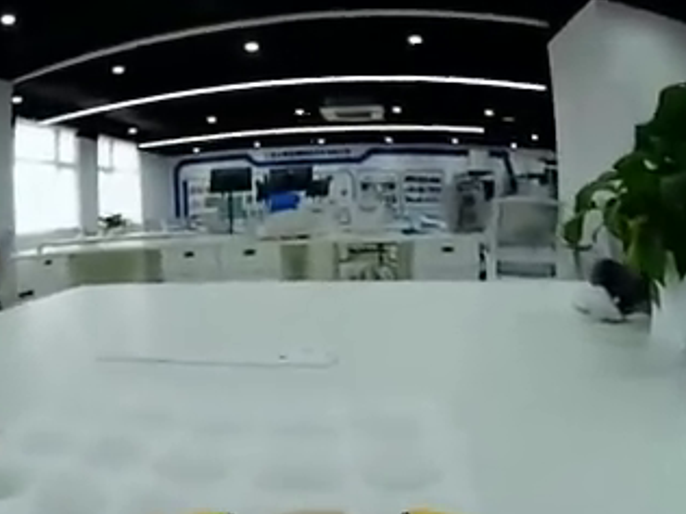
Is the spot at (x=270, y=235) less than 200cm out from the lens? No
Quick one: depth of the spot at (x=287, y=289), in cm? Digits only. 97.8
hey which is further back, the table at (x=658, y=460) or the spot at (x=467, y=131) spot at (x=467, y=131)
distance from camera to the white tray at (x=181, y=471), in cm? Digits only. 22.1
